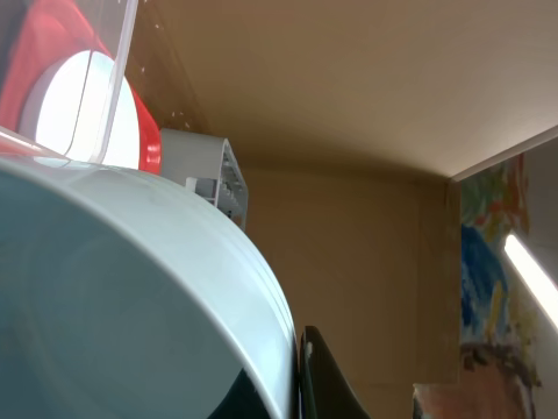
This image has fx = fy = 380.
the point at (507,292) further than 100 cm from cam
Yep.

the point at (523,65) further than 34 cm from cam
Yep.

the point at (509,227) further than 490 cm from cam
Nope.

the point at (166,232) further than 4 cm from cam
Yep.

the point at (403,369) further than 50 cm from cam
Yep.

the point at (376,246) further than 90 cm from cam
Yep.

